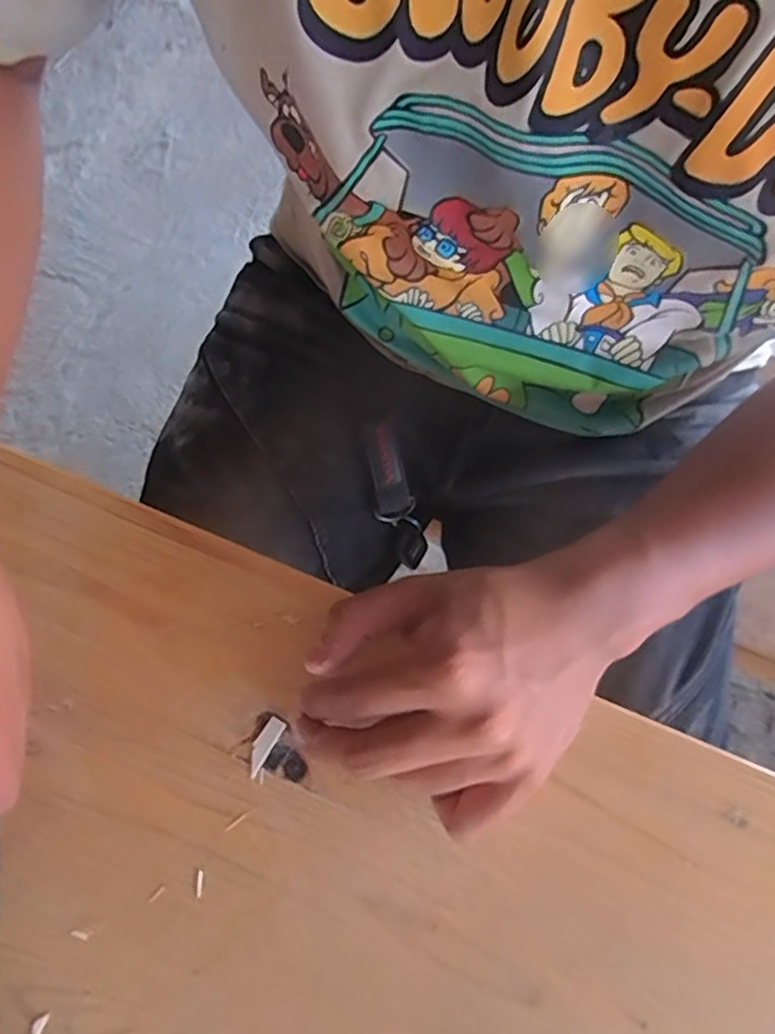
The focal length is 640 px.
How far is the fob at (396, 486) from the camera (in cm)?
48.7
